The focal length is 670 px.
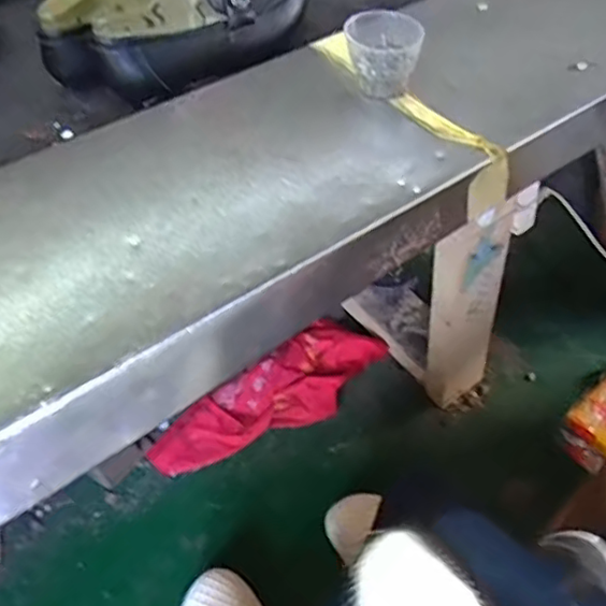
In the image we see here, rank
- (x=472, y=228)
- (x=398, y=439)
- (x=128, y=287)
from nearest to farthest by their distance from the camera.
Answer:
(x=128, y=287)
(x=472, y=228)
(x=398, y=439)

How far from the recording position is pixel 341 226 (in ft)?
1.556

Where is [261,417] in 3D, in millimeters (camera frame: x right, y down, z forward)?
(-65, 198, 1180)

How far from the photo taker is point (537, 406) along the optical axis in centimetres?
114.6

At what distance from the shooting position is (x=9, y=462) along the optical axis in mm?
407

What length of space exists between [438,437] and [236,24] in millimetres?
765

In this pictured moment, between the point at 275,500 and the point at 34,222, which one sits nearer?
the point at 34,222

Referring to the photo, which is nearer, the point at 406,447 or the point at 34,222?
the point at 34,222

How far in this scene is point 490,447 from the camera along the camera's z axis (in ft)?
3.688

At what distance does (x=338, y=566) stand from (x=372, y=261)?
2.281ft

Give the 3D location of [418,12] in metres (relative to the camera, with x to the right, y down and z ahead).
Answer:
(0.110, -0.272, 0.622)

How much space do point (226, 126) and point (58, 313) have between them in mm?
201

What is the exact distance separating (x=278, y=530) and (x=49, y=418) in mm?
722

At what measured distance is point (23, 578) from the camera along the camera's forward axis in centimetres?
108.4

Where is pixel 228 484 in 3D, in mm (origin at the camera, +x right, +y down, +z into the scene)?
(-113, 289, 1101)

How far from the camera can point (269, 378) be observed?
1198mm

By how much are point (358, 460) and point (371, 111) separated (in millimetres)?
728

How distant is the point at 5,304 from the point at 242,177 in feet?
0.588

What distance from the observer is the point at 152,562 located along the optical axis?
1.063 m

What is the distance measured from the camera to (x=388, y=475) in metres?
1.131

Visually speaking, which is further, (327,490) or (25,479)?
(327,490)

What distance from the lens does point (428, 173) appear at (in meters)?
0.500

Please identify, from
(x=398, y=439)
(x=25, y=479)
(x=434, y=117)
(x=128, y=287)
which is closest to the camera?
(x=25, y=479)
